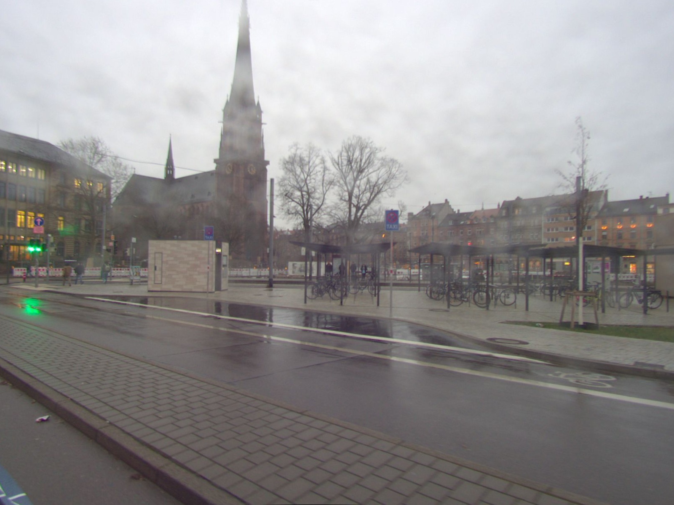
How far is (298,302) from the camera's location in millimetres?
18300

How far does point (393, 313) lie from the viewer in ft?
47.6

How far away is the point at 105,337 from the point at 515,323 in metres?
36.8

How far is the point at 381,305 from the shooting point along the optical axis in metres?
17.9

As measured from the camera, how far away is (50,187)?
75.0 metres

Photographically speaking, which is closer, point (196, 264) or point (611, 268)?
point (196, 264)

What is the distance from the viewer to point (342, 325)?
56.2 ft

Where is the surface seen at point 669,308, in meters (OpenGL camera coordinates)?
(13.84, -2.27, -18.31)

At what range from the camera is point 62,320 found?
1074cm

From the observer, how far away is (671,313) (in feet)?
54.6

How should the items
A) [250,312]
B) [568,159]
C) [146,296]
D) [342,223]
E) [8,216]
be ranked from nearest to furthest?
[568,159], [250,312], [146,296], [342,223], [8,216]

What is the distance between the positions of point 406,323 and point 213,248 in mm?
10708

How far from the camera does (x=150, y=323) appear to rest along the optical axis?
22298 millimetres

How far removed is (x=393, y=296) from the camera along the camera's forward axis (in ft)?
74.2

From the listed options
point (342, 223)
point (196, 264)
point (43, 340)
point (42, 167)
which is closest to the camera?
point (43, 340)

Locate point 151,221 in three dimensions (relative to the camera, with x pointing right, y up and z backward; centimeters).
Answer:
(-2955, 484, -6524)

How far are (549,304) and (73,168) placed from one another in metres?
69.4

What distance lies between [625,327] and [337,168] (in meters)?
56.1

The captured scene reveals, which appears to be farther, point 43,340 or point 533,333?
point 533,333

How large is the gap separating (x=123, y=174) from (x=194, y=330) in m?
50.9

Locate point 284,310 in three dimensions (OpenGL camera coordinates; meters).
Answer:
(-1.84, -1.95, -14.40)

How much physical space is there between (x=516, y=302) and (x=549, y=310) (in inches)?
129

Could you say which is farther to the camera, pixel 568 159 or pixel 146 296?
pixel 146 296
